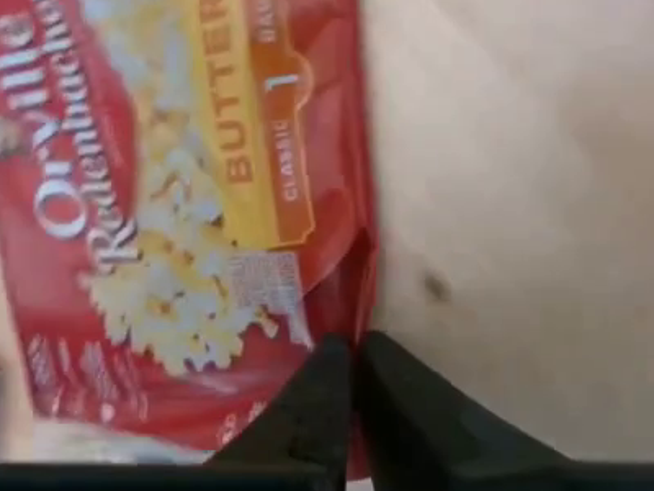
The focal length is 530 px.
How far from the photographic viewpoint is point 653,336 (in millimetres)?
79

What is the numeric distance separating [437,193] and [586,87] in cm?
2.6

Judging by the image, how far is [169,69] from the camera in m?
0.105

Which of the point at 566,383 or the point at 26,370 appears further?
the point at 26,370

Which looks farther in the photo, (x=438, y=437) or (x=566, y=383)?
(x=566, y=383)

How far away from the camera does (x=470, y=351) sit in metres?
0.093

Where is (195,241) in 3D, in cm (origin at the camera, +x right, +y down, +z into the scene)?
(-2.8, -0.1, 10.9)

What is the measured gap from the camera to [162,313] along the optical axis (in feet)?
0.378

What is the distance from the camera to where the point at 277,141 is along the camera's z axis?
0.098m

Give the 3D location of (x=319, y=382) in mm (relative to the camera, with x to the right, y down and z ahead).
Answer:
(-1, 21, 80)

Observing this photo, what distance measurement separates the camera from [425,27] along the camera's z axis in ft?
0.287

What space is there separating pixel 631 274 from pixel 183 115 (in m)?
0.083

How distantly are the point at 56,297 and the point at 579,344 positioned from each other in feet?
0.378

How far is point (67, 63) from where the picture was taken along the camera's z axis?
0.377 ft

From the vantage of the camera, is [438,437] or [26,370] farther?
[26,370]

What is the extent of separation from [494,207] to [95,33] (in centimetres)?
8.9

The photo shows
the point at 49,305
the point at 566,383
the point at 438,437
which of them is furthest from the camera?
the point at 49,305

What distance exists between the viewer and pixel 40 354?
0.436 ft

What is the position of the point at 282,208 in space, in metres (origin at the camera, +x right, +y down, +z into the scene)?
(-0.009, -0.007, 0.100)

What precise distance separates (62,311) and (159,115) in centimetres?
5.7

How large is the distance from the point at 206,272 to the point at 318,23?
2.06 inches

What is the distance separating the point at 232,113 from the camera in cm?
10.1

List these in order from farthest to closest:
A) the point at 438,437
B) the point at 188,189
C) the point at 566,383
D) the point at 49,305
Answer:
the point at 49,305 → the point at 188,189 → the point at 566,383 → the point at 438,437
